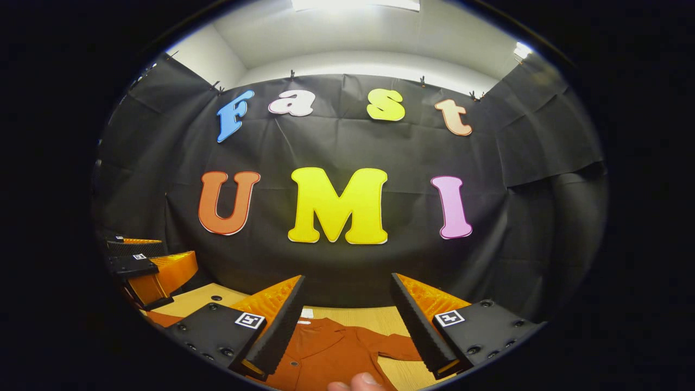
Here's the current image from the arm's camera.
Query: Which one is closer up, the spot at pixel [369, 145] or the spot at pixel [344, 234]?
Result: spot at pixel [344, 234]
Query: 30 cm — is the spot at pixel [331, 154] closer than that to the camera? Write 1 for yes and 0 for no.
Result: 0
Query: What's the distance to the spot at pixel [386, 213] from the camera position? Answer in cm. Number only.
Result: 61.5
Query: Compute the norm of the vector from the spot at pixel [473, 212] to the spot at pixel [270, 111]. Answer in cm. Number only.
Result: 110.5
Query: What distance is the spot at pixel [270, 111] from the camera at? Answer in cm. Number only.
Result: 69.7
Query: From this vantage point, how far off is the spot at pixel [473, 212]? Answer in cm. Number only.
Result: 62.6
